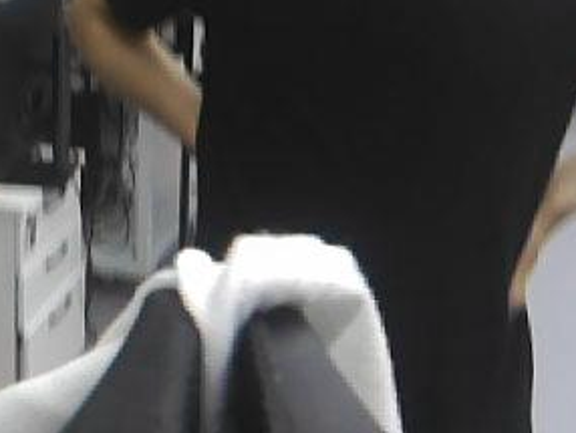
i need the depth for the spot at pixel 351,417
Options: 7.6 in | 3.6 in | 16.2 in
3.6 in
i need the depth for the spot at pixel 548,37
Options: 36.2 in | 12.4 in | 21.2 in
36.2 in
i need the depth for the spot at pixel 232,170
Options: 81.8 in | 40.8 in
40.8 in
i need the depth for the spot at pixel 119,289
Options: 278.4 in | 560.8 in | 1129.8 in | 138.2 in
138.2 in
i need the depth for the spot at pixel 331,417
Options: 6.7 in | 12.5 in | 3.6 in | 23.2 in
3.6 in
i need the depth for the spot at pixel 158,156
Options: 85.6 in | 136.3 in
136.3 in
